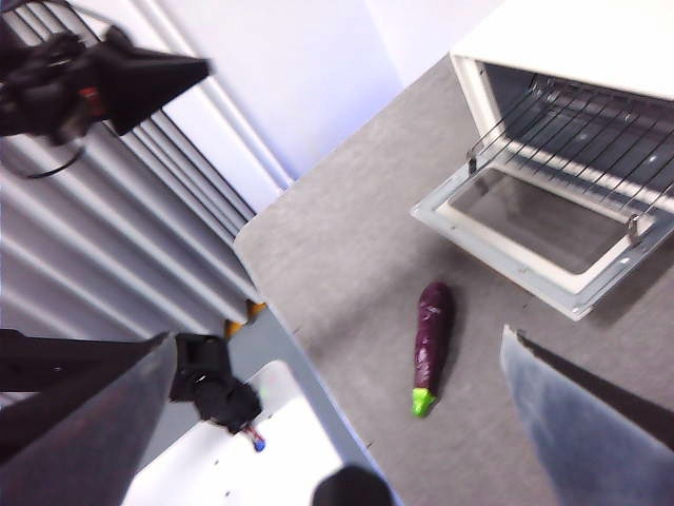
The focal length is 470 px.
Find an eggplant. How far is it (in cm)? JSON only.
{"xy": [436, 303], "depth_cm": 58.1}
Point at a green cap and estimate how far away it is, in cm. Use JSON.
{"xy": [422, 397], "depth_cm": 53.3}
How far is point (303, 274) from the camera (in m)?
0.784
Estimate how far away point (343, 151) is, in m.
0.954
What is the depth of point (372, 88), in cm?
160.8
